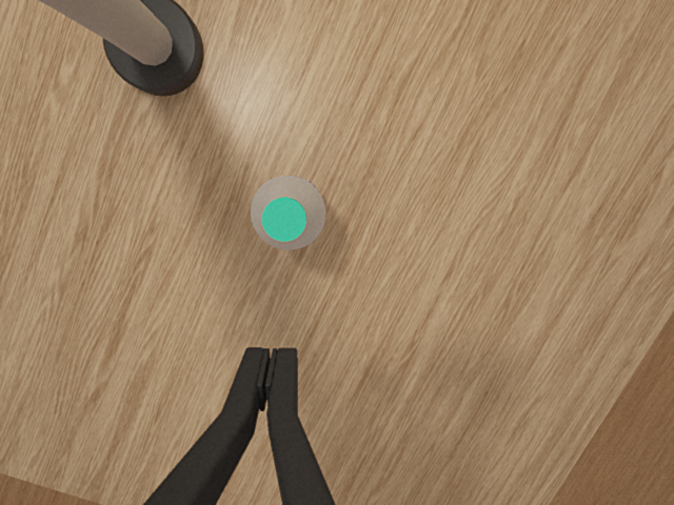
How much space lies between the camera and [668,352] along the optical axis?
1.489 meters

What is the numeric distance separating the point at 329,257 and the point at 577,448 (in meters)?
0.433

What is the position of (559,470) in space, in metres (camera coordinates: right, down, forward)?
(0.306, 0.300, 0.506)

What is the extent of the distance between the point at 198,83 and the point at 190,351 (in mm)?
300

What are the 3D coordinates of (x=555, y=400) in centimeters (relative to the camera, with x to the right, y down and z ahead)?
(28.7, 19.5, 48.4)

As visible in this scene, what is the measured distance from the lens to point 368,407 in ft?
1.530

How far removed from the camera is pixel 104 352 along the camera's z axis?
42.9 cm

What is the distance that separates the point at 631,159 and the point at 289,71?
0.403m

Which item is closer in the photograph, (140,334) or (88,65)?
(88,65)

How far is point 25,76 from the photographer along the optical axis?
0.368 metres

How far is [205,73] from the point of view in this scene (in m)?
0.379

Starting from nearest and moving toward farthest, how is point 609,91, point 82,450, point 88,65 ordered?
point 88,65, point 609,91, point 82,450

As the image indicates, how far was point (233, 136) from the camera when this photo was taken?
0.393 metres

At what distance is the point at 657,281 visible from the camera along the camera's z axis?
0.461 m

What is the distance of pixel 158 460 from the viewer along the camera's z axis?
46.0 centimetres

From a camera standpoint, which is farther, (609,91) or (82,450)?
(82,450)

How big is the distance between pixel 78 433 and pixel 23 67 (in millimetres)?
412
